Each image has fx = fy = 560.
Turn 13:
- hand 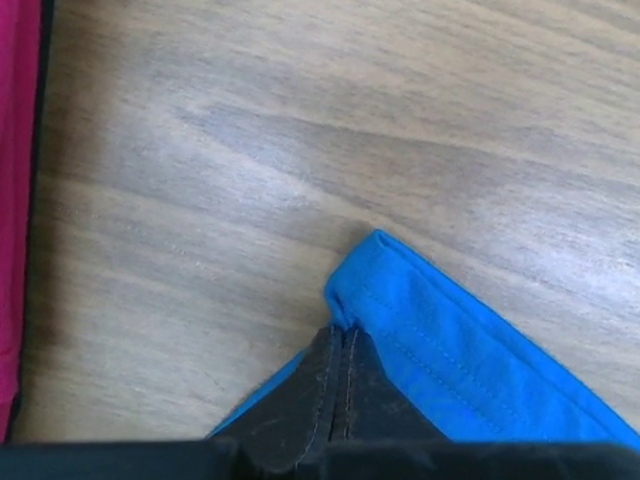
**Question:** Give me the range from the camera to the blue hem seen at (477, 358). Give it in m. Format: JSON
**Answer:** {"result_m": 0.15}

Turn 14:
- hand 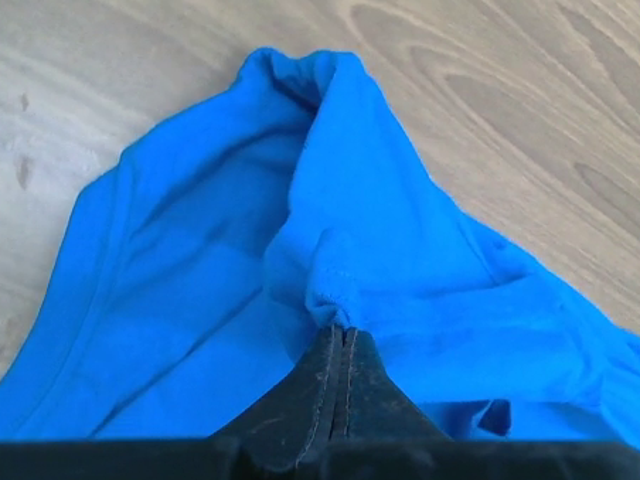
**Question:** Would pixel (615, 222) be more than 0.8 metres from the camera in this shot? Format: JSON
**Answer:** {"result": false}

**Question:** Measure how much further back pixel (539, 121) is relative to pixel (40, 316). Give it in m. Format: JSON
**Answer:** {"result_m": 0.09}

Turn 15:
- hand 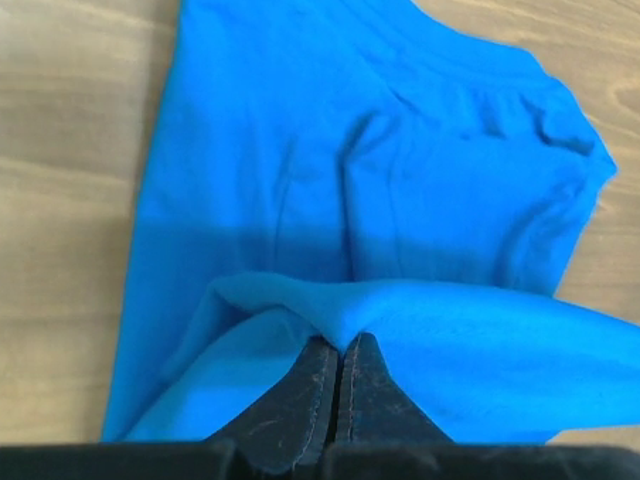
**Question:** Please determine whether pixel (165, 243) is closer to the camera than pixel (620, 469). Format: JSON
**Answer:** {"result": false}

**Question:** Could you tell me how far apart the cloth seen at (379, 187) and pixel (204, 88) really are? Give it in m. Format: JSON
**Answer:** {"result_m": 0.09}

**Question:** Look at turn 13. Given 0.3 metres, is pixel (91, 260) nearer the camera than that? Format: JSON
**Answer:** {"result": true}

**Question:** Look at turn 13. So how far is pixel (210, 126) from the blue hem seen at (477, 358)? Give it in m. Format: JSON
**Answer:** {"result_m": 0.09}

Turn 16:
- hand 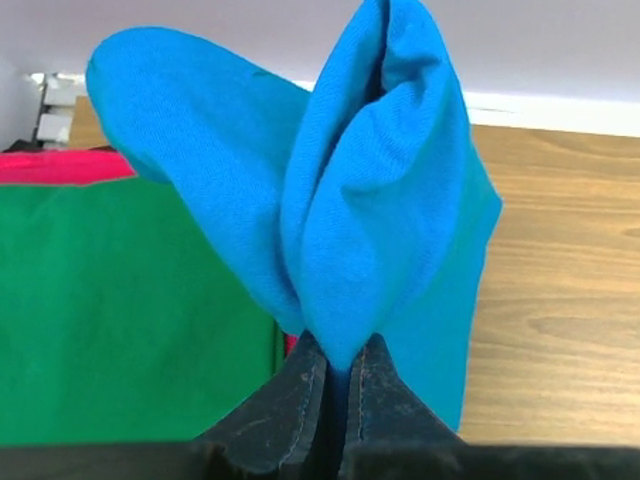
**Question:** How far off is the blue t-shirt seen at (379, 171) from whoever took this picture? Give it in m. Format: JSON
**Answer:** {"result_m": 0.12}

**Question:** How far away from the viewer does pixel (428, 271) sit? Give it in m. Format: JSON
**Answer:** {"result_m": 0.14}

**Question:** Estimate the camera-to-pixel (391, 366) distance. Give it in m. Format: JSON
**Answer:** {"result_m": 0.11}

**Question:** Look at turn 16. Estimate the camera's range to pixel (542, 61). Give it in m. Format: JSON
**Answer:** {"result_m": 0.35}

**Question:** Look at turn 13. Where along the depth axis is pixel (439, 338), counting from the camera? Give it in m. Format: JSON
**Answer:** {"result_m": 0.15}

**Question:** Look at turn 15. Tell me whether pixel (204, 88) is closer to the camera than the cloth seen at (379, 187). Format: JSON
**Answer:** {"result": true}

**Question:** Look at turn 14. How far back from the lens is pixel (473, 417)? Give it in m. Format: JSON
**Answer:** {"result_m": 0.25}

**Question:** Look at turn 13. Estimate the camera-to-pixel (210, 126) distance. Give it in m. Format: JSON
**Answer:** {"result_m": 0.15}

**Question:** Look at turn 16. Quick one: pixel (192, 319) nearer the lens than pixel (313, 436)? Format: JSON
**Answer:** {"result": false}

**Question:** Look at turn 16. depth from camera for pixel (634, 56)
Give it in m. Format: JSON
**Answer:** {"result_m": 0.32}

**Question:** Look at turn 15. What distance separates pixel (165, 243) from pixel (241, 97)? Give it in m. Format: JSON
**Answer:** {"result_m": 0.07}

